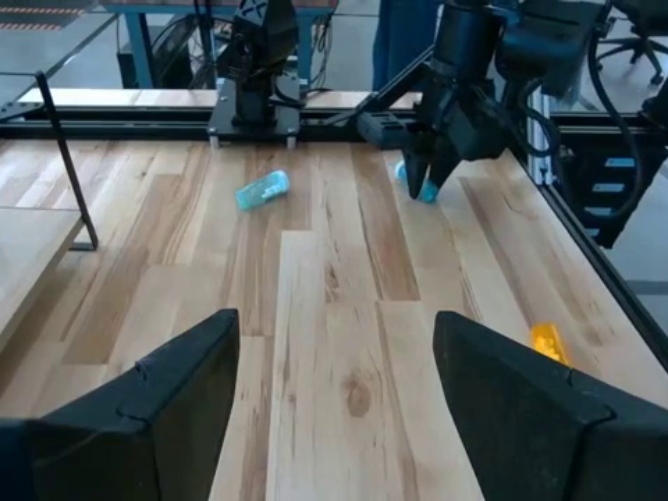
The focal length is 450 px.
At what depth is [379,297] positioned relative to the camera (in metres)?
0.419

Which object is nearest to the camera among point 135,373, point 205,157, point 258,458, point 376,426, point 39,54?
point 135,373

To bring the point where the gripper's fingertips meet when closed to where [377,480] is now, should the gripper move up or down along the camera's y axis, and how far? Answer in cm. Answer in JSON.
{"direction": "down", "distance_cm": 13.0}

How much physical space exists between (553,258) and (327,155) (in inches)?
12.01

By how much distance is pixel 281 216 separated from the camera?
0.505m

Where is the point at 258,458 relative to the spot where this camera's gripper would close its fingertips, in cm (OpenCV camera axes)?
(-5.4, 12.0, 18.8)

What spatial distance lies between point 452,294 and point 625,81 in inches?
140.27

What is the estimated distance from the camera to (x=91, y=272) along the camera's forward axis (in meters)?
0.420

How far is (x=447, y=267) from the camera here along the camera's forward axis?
1.490ft

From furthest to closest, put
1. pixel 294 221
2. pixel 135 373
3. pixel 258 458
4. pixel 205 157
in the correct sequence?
pixel 205 157
pixel 294 221
pixel 258 458
pixel 135 373

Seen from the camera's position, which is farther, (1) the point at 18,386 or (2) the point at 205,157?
(2) the point at 205,157

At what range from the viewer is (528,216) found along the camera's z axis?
0.529 m

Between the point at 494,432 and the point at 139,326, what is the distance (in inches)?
13.92

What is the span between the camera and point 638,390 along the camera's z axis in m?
0.358

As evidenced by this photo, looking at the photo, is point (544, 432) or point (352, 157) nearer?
point (544, 432)

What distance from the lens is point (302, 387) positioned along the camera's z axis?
34.1cm

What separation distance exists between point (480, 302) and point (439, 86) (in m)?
0.221

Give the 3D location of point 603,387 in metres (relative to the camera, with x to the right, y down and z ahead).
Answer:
(0.042, 0.021, 0.072)

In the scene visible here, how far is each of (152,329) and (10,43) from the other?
406.9cm

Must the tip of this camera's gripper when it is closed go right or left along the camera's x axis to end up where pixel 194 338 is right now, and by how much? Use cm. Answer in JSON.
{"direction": "left", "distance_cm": 3.0}

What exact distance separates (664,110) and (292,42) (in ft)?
1.735

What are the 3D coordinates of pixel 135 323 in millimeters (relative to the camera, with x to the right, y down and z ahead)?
(-171, 63, 376)

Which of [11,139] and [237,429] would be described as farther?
[11,139]

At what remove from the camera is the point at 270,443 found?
1.004 feet

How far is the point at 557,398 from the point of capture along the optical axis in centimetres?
6.7

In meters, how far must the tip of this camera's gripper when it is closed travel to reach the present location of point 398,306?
0.307

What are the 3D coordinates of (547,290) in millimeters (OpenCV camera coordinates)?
(201, 38, 438)
